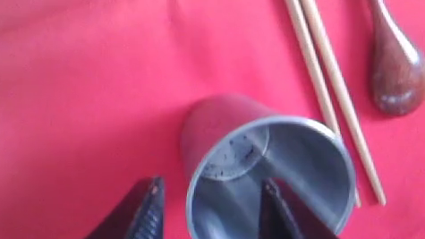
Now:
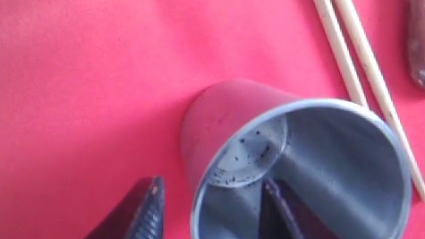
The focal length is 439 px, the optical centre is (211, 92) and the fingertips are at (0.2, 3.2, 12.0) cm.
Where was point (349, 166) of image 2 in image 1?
[314, 170]
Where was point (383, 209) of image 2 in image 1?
[336, 203]
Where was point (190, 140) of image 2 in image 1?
[188, 140]
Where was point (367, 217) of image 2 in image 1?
[323, 209]
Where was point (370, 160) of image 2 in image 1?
[328, 165]
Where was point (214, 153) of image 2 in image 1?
[207, 152]
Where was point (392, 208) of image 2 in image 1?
[342, 203]
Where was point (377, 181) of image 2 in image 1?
[332, 183]
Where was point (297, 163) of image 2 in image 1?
[274, 164]
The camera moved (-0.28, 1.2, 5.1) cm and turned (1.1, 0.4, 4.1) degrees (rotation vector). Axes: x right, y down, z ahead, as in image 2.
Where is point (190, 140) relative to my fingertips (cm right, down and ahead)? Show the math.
Same point in image 1: (188, 140)
Lens distortion: small, but the shift is too small to rely on once the turn is undone
Estimated depth ≈ 18.1 cm
Right of the camera = (x - centre x) · depth / focal length = (190 - 211) · 18.1 / 439 = -0.9 cm
Down from the camera = (y - centre y) · depth / focal length = (140 - 92) · 18.1 / 439 = 2.0 cm
Offset = (right, down, depth) - fingertips = (-0.9, 2.0, 18.1) - (0.2, 3.2, 12.0) = (-1.1, -1.2, 6.1) cm
Is that point where the fingertips would close? no
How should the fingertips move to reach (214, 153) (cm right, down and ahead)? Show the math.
Same point in image 1: (207, 152)
Lens distortion: small
Corrected for the turn = (207, 152) rotated by (-1.1, -0.4, -4.1) degrees = (209, 161)
Shift in y = 161 - 153 = 8 px, too small to triangulate
Estimated depth ≈ 13.5 cm
Right of the camera = (x - centre x) · depth / focal length = (214 - 211) · 13.5 / 439 = 0.1 cm
Down from the camera = (y - centre y) · depth / focal length = (153 - 92) · 13.5 / 439 = 1.9 cm
Offset = (right, down, depth) - fingertips = (0.1, 1.9, 13.5) - (0.2, 3.2, 12.0) = (-0.1, -1.3, 1.5) cm
Is that point where the fingertips would close? no
